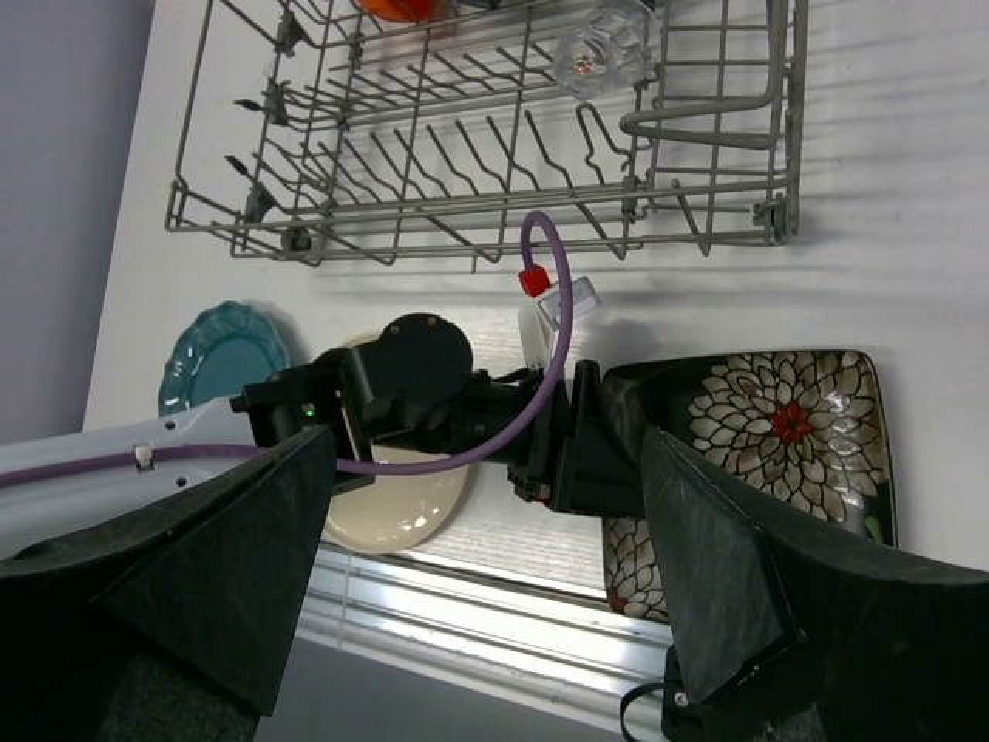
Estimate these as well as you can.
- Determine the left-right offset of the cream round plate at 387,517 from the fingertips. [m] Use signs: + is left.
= 0.108
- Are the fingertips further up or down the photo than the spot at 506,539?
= up
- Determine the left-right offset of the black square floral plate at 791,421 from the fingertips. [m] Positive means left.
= -0.207
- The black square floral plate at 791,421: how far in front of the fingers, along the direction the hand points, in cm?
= 16.7
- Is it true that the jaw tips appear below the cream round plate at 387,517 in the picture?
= no
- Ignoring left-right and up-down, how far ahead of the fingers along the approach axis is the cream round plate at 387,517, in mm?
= 173
